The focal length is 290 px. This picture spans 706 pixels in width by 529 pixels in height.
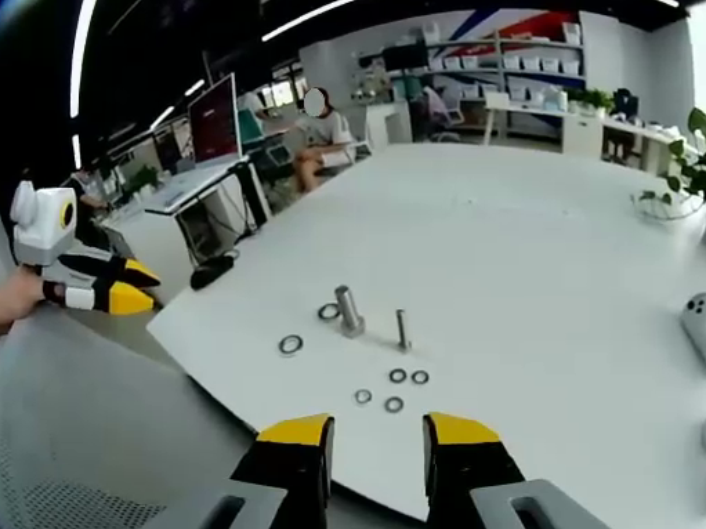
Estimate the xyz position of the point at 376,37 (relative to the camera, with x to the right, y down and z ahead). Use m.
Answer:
(0.371, -4.257, 4.245)

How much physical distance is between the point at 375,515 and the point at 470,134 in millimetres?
5195

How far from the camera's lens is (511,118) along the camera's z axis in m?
3.985

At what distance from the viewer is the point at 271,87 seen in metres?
4.857

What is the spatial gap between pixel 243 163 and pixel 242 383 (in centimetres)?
59.7

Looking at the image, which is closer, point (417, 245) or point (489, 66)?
point (417, 245)

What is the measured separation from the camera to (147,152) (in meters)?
3.923

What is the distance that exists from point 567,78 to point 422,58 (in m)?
2.453

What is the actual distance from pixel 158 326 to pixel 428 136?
4.260m

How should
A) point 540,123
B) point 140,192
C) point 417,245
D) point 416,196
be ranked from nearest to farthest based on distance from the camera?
point 417,245 < point 416,196 < point 140,192 < point 540,123

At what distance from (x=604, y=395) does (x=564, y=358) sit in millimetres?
70

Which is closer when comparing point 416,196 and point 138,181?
point 416,196

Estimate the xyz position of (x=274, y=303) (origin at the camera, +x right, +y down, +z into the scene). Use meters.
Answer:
(-0.130, 0.062, 0.467)

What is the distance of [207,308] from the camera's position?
50.1cm

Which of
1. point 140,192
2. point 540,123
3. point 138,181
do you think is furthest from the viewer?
point 540,123

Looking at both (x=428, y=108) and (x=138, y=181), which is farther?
(x=428, y=108)

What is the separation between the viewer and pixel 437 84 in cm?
458.6

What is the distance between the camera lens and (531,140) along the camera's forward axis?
3801mm

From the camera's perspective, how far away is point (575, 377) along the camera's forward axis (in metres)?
0.232

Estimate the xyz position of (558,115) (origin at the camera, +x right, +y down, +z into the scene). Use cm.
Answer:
(187.5, -145.0, 196.5)

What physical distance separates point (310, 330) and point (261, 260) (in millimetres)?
267

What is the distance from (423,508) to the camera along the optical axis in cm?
17.6

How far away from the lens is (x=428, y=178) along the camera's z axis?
790 millimetres
